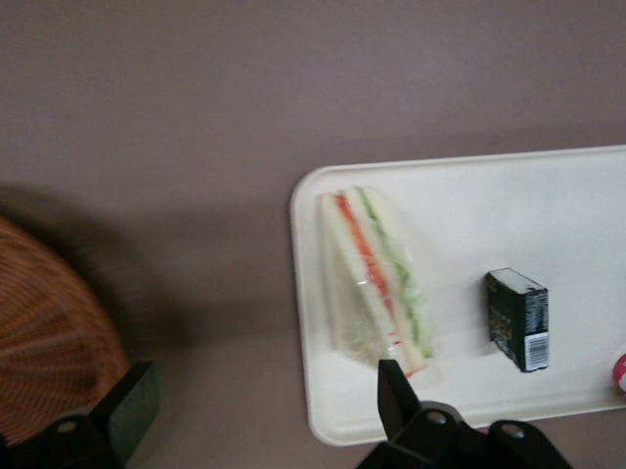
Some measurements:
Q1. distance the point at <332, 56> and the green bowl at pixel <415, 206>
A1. Not visible.

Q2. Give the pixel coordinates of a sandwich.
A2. <377, 280>

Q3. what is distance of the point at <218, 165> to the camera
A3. Roughly 12 inches.

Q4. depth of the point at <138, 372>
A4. Roughly 5 inches.

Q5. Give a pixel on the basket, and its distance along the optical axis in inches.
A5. <49, 342>, 12 inches

